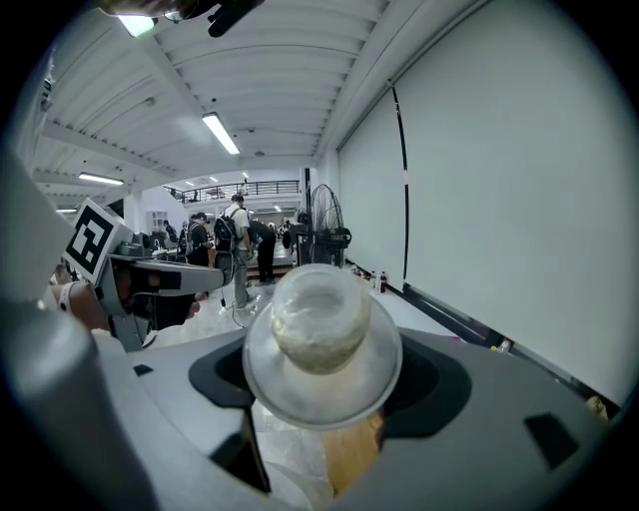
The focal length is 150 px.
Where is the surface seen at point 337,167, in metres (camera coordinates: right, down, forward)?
(0.303, -1.637, 2.588)

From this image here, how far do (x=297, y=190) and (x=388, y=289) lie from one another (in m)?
4.45

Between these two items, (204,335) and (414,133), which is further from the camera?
(204,335)

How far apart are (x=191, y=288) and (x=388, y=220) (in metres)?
1.56

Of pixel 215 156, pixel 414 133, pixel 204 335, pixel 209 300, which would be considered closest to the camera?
pixel 414 133

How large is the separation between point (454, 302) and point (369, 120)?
2027 mm

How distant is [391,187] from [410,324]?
4.023 feet

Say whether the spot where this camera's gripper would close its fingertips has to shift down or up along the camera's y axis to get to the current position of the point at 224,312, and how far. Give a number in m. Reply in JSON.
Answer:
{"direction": "down", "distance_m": 0.778}

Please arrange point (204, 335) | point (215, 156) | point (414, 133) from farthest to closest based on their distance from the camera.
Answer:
1. point (215, 156)
2. point (204, 335)
3. point (414, 133)

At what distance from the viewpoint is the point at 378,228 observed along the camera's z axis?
1.60 meters

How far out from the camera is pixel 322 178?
2970 millimetres

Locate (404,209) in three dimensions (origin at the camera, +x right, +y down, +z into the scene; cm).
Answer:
(71.0, -39.1, 117.2)

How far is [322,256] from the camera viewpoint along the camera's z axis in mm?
1112

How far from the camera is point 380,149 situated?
1.34 meters

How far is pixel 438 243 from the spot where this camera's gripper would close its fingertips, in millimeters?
1122

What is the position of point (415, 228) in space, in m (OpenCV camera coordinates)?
(0.743, -0.212, 1.077)

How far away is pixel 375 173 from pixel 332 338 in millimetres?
1829

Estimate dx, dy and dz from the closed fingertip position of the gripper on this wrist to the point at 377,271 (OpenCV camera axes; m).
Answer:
(0.617, 0.134, 1.477)

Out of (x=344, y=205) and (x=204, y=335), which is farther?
(x=344, y=205)

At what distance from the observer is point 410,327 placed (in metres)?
1.00

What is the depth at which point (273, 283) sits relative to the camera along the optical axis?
112.91 inches

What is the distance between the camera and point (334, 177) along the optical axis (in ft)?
8.61

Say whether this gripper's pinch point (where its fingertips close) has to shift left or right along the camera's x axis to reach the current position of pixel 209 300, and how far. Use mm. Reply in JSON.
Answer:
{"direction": "left", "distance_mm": 1920}

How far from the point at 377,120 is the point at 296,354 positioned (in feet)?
6.66

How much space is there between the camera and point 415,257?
43.65 inches

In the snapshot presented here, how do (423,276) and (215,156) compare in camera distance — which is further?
(215,156)

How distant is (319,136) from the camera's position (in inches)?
97.66
